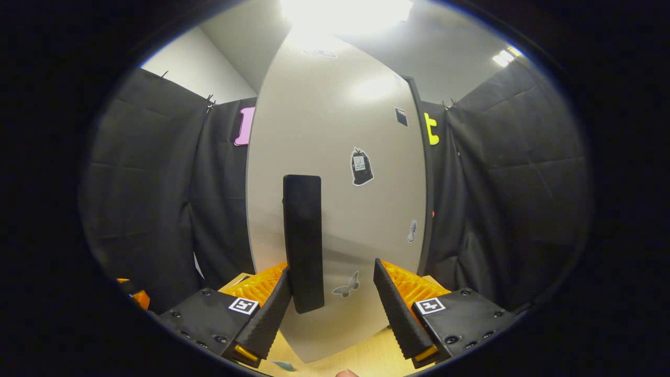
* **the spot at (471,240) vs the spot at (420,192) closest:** The spot at (420,192)
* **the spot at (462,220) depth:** 84.7cm
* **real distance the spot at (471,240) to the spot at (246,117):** 155.6cm
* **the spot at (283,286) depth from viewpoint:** 10.2cm
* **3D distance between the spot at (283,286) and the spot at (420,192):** 32.4cm
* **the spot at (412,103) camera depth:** 33.7cm
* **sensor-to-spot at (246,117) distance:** 69.1cm
